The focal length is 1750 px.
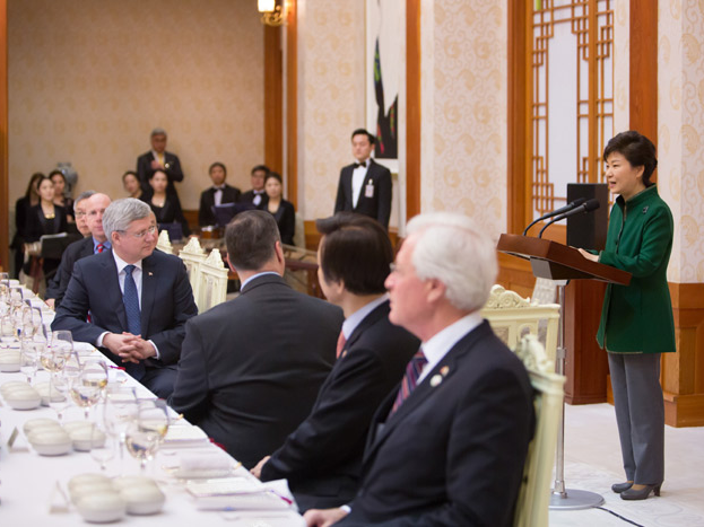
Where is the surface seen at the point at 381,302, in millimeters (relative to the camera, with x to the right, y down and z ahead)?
(78, 105, 4647)

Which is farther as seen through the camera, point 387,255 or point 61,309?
point 61,309

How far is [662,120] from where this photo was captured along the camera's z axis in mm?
10328

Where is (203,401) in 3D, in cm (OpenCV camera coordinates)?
(-45, 42, 537)

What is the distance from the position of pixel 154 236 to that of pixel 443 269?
4401 millimetres

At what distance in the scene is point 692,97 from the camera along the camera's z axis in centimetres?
1001

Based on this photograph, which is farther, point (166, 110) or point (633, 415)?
point (166, 110)

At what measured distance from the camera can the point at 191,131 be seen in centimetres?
2656

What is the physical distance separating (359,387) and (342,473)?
37 centimetres

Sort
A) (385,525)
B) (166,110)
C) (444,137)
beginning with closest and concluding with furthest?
(385,525) → (444,137) → (166,110)

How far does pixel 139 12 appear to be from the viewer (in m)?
26.2

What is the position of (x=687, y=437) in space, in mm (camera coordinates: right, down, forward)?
(1888, 979, 9827)

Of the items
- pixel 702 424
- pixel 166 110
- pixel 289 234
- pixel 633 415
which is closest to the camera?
pixel 633 415

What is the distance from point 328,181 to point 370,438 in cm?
1584

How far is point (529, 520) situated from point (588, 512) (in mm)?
3901

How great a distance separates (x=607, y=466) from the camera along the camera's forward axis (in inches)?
352

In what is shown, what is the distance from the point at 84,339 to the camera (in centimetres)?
791

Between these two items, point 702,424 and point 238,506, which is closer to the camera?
point 238,506

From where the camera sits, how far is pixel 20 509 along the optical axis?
3707 millimetres

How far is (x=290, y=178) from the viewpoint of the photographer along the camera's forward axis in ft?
74.4

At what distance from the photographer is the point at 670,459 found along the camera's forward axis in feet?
29.7

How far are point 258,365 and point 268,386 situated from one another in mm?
74

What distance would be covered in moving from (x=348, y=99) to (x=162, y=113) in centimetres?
733
